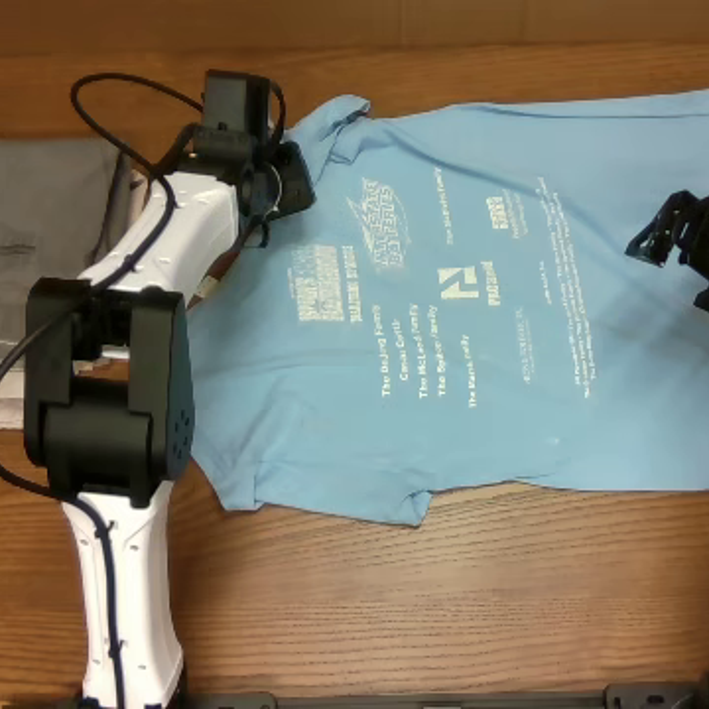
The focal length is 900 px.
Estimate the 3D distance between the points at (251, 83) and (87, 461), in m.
0.38
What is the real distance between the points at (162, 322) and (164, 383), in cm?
3.7
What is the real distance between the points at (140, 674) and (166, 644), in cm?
3.4
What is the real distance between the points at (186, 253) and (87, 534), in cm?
19.9
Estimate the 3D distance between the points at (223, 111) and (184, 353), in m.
0.29
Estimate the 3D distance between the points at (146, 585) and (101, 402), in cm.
14.4
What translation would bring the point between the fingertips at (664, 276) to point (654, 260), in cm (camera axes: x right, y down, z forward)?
-3.6, -0.6, -9.3
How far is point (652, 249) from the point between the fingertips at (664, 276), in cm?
10.2
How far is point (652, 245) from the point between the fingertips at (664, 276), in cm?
10.3
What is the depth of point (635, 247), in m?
0.85
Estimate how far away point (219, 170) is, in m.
0.71
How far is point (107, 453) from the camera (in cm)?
55.8
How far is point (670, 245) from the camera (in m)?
0.79
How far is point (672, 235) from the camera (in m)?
0.78
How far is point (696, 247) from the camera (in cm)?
76.8
